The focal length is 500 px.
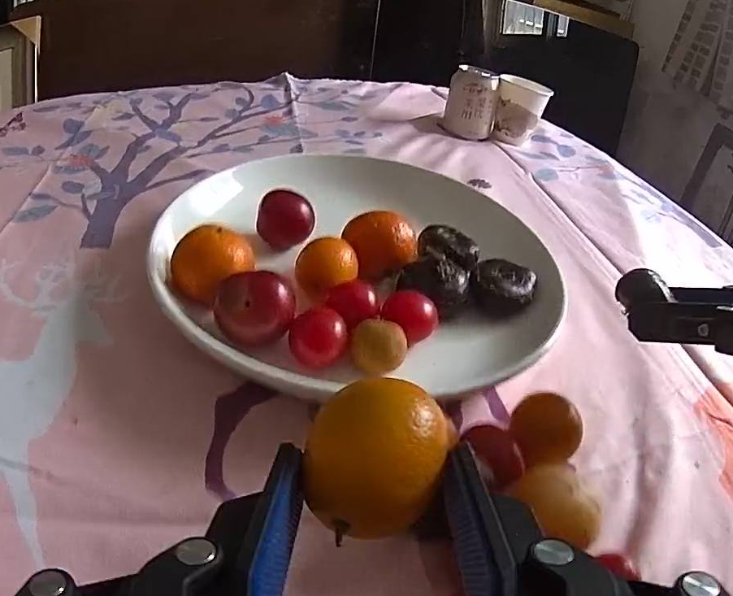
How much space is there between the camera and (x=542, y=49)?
1342 millimetres

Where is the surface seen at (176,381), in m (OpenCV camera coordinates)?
(-0.096, 0.041, 0.238)

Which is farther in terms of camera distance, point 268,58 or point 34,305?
point 268,58

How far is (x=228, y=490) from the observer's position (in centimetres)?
19.5

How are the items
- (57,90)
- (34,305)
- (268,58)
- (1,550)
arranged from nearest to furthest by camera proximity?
(1,550) < (34,305) < (57,90) < (268,58)

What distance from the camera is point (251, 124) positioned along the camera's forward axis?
0.549m

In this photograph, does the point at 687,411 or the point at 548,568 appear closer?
the point at 548,568

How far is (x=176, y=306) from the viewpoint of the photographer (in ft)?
0.765

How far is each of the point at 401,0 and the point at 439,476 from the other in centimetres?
131.7

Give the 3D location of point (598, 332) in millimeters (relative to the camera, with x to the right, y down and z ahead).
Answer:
(164, 23, 326)

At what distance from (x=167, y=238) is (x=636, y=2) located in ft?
6.421

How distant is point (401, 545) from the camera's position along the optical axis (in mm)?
187

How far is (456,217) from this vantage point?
38.5 centimetres

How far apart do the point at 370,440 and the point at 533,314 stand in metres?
0.204

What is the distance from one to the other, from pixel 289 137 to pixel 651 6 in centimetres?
168.3

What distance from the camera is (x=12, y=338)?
0.233 meters

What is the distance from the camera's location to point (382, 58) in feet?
4.000

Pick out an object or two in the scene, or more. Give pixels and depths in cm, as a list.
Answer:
- drink can (474, 102): 59.4 cm
- white plate (484, 354): 27.6 cm
- paper cup (522, 106): 60.1 cm
- orange (375, 454): 11.7 cm
